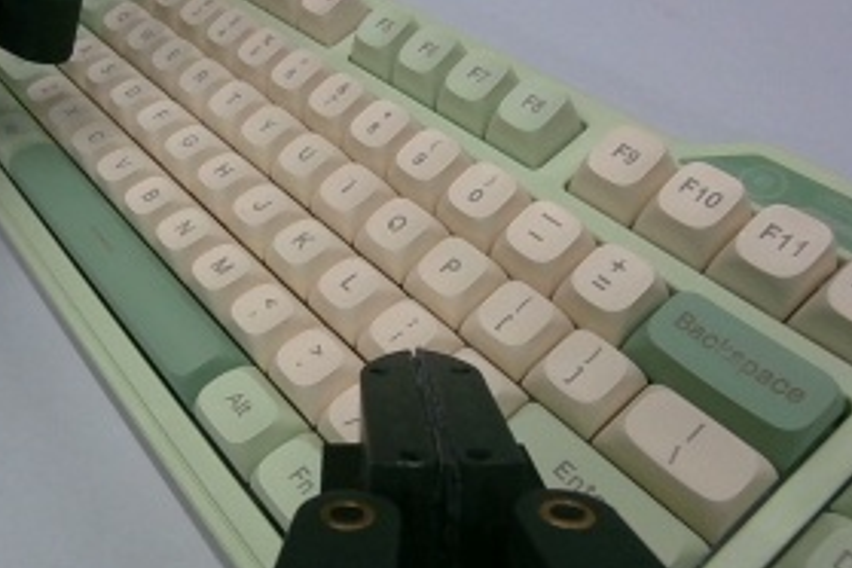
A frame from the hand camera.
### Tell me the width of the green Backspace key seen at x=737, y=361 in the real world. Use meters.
0.018 m

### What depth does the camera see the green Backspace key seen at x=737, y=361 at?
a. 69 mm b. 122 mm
b. 122 mm

